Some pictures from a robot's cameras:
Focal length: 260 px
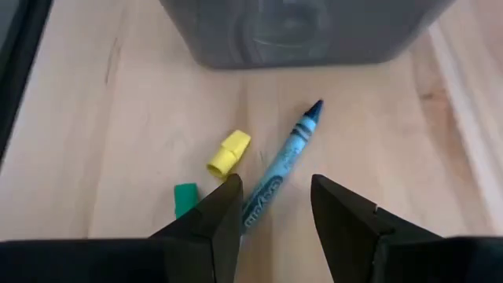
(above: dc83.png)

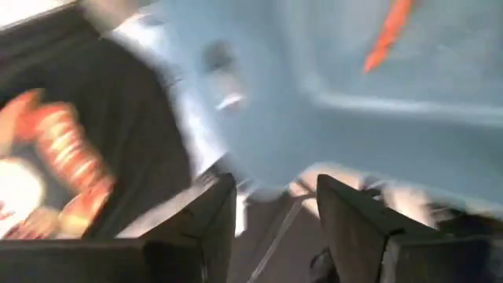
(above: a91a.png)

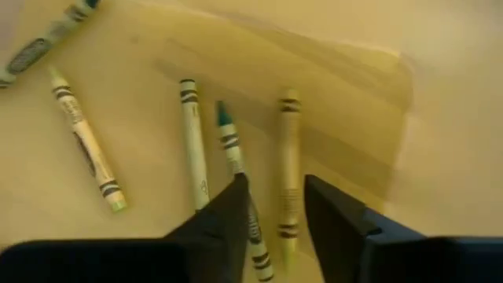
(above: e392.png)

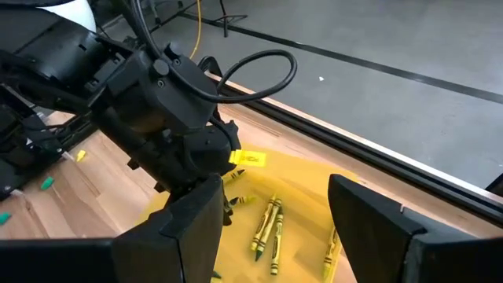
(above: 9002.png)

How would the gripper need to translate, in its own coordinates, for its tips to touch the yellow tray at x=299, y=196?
53 millimeters right, 158 millimeters down and 237 millimeters forward
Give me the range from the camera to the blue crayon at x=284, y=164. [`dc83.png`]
114 millimeters
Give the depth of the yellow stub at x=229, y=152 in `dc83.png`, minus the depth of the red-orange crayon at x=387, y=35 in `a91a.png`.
-78 millimeters
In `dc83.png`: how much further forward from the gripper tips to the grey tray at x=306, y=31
25 millimeters
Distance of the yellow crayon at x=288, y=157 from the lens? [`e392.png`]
133 millimeters
